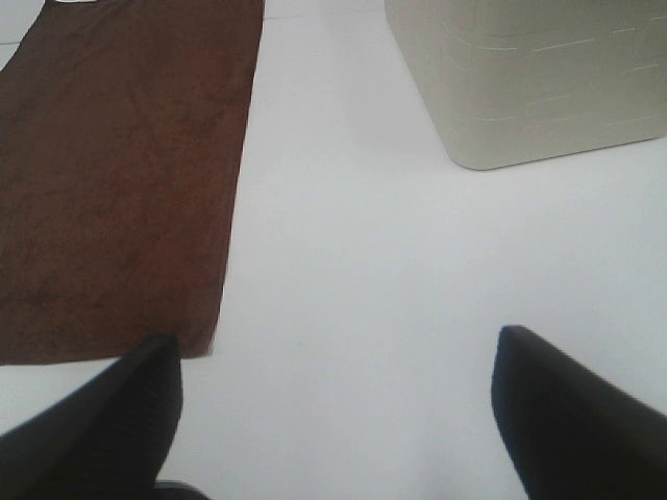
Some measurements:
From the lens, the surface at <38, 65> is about 0.605 meters away.
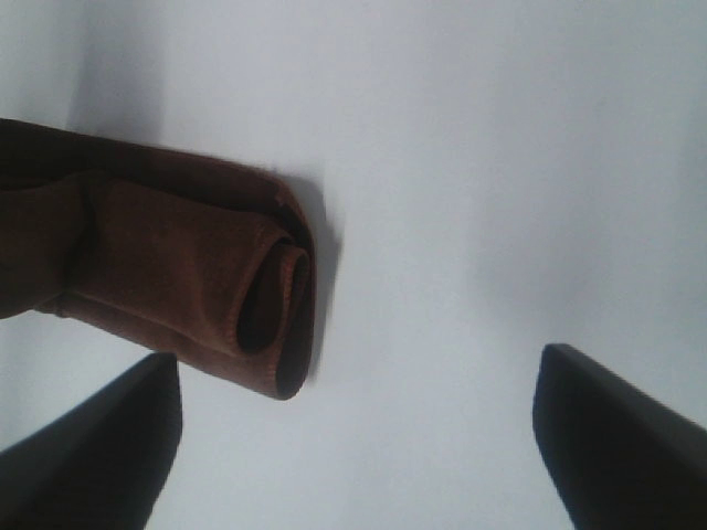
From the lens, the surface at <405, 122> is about 0.227 meters away.
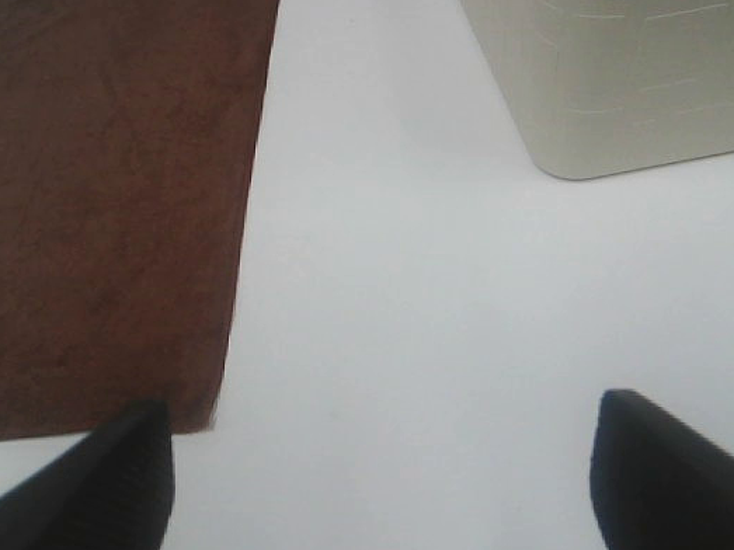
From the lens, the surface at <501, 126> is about 0.505 meters away.
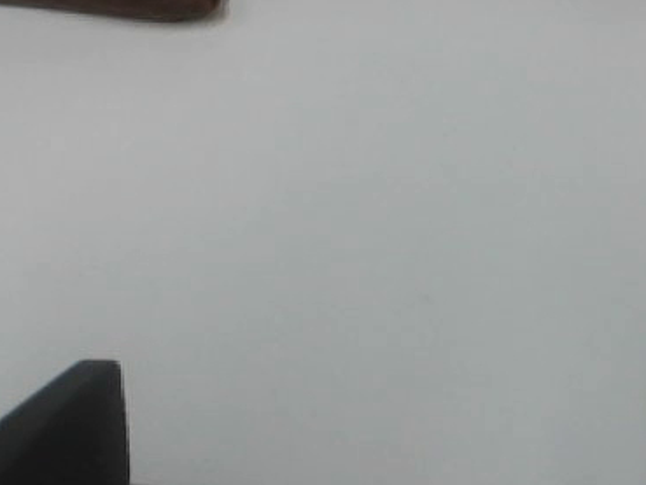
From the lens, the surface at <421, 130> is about 0.407 meters away.
